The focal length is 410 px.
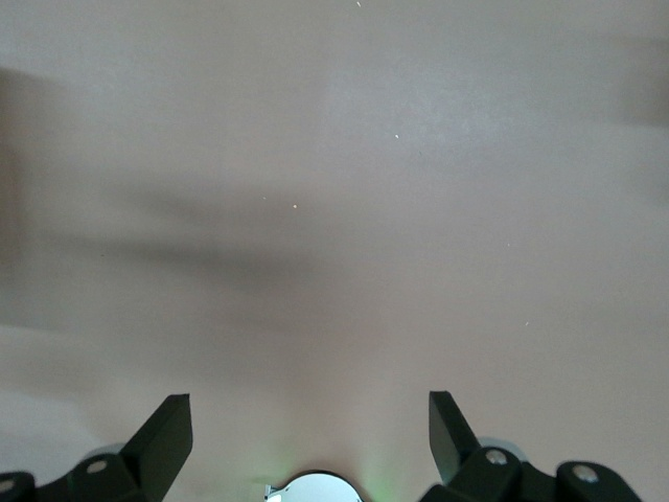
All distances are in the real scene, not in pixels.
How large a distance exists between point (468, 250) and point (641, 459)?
46.7 cm

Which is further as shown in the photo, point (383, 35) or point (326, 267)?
point (326, 267)

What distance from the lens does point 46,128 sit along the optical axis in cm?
57.6

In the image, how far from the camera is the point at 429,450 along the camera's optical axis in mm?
679

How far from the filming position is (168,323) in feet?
2.118

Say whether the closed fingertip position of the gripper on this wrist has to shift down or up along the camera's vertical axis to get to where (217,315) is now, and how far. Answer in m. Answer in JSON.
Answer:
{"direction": "down", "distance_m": 0.039}

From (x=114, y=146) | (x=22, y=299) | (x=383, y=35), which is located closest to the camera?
(x=383, y=35)

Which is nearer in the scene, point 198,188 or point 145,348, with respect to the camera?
point 198,188

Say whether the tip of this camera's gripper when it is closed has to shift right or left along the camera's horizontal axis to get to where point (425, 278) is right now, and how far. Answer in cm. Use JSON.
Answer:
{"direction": "right", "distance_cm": 14.3}

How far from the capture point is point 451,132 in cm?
54.9

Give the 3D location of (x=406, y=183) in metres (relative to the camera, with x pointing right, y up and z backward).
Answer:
(0.097, 0.097, -0.570)

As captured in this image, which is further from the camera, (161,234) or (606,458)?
(606,458)

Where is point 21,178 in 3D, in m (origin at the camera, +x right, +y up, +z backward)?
(-0.471, 0.111, -0.597)

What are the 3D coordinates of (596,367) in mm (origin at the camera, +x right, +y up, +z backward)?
(404, -179, -624)

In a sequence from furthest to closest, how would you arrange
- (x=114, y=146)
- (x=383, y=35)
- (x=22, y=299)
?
1. (x=22, y=299)
2. (x=114, y=146)
3. (x=383, y=35)

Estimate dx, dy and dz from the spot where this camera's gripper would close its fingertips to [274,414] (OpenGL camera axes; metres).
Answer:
(-0.095, -0.213, -0.514)

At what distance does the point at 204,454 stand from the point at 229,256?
0.369 m

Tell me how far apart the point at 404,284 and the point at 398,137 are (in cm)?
21.4

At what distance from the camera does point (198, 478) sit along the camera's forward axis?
2.368 feet

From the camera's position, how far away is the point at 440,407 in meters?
0.137

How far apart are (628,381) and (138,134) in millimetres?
828

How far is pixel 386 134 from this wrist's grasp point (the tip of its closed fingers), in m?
0.456

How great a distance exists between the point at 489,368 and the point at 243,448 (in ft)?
1.437

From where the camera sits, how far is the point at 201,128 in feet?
1.855

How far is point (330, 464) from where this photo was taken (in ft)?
2.290

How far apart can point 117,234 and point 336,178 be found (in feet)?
1.128

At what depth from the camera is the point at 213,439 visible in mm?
698
